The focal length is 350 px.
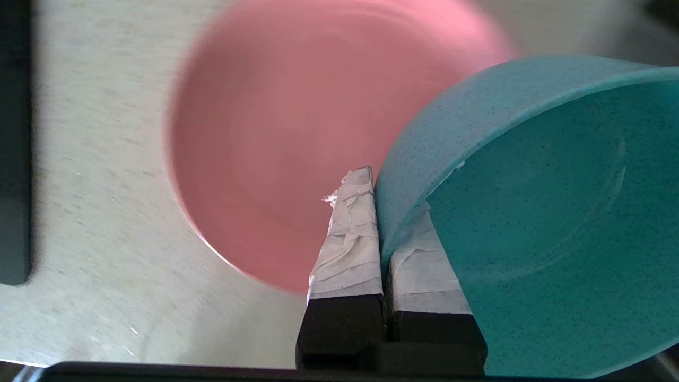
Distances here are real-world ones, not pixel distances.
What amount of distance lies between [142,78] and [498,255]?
0.719ft

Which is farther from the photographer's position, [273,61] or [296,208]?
[296,208]

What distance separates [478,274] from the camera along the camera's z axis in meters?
0.188

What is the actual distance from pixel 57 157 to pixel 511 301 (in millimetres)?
275

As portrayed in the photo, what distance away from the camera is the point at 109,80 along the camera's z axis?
19.0 centimetres

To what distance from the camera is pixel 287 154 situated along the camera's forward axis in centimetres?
21.3

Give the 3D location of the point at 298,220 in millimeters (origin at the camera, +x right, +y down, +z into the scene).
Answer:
(-28, 16, 232)

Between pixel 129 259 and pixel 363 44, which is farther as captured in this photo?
pixel 129 259

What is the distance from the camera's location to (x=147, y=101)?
197 mm

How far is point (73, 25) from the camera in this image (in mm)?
176

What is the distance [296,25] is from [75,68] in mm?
124

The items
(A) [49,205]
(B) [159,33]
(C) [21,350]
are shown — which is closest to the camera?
(B) [159,33]

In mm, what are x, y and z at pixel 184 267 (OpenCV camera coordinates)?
(-114, 52, 251)

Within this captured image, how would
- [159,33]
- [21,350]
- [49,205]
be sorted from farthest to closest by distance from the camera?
[21,350] > [49,205] > [159,33]

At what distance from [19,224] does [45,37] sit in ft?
0.402

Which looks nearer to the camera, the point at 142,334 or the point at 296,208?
the point at 296,208

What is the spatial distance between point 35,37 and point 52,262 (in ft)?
0.493

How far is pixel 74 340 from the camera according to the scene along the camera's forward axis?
0.272 meters

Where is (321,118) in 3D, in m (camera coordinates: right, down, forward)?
(-0.011, -0.046, 0.204)

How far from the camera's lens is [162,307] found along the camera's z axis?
26.9 cm

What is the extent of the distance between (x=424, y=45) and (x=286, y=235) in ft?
0.473

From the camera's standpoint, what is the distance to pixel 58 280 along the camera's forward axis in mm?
247

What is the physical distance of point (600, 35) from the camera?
0.201 meters
